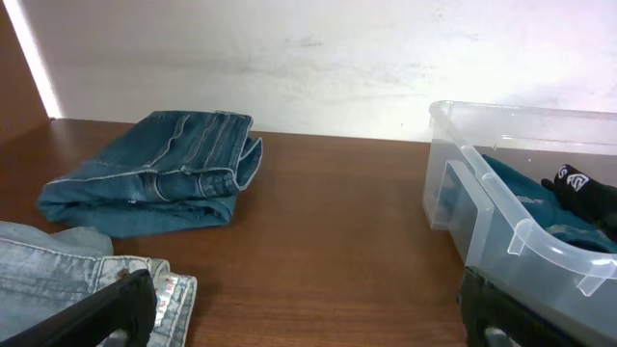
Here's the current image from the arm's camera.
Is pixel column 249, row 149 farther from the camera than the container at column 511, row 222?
Yes
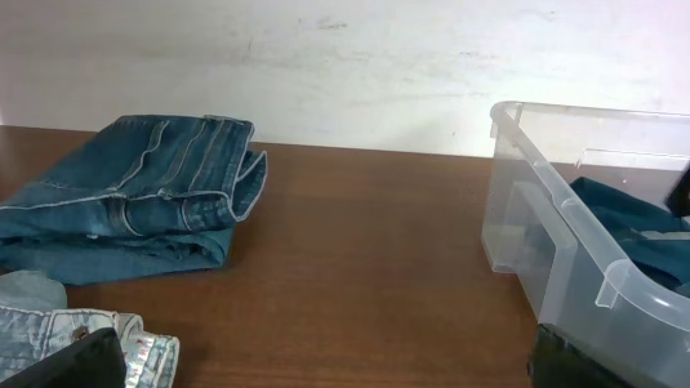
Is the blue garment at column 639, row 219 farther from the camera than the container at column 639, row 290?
Yes
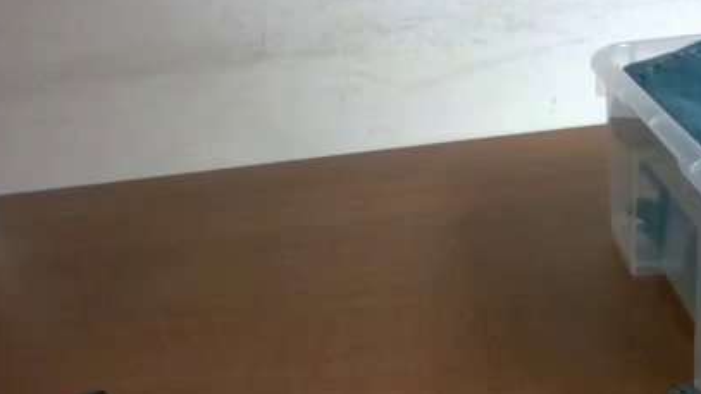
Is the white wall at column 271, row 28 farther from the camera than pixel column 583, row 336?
Yes
